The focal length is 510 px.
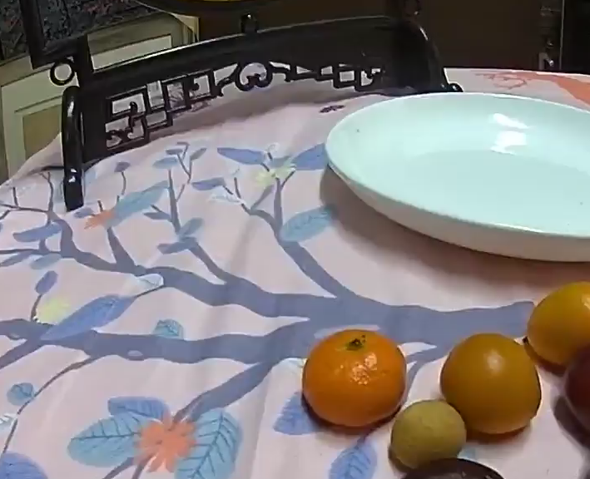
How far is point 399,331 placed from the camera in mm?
222

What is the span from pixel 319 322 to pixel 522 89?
1.561 feet

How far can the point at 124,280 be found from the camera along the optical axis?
29.1 cm

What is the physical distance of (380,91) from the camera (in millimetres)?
552

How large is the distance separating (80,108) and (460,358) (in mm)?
409

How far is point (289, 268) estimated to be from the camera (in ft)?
0.900

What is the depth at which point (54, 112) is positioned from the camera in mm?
1233

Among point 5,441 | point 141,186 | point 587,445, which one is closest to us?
point 587,445

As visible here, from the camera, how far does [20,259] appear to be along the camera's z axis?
0.347 metres

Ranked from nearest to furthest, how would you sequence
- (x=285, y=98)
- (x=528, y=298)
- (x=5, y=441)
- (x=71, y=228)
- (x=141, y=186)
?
(x=5, y=441)
(x=528, y=298)
(x=71, y=228)
(x=141, y=186)
(x=285, y=98)

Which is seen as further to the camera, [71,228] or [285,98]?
[285,98]

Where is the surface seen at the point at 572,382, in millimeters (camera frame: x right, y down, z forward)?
(98, 49, 157)

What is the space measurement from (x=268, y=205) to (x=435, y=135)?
0.159m

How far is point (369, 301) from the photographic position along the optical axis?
0.242 meters

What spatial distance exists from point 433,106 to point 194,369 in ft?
1.013

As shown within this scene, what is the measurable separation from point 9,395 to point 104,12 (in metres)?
1.330

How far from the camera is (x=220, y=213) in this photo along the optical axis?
34.0 centimetres

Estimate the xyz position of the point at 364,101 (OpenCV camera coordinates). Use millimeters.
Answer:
(68, -148, 529)

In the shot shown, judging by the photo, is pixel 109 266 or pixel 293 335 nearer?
pixel 293 335

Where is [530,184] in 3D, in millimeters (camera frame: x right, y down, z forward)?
(159, -43, 327)

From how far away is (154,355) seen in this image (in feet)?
0.754

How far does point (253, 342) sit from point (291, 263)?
6.2 cm

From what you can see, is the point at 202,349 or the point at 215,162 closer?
the point at 202,349
